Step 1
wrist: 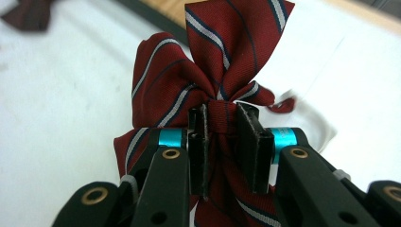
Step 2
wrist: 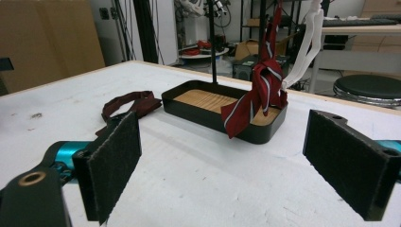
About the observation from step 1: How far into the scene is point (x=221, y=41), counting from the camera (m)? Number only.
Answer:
0.099
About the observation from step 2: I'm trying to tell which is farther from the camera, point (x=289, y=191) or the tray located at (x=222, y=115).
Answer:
tray located at (x=222, y=115)
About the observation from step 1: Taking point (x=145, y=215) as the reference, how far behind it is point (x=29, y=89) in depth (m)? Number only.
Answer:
0.158
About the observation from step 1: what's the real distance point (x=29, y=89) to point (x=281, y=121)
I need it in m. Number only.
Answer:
0.251
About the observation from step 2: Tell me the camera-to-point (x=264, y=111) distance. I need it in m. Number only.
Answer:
0.222
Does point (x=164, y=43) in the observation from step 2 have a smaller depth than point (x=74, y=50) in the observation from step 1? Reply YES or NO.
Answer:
NO
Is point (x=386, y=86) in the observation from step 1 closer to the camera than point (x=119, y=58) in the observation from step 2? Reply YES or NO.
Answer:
YES
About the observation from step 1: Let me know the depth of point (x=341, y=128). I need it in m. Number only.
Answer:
0.194
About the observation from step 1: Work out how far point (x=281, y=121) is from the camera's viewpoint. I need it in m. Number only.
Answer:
0.196
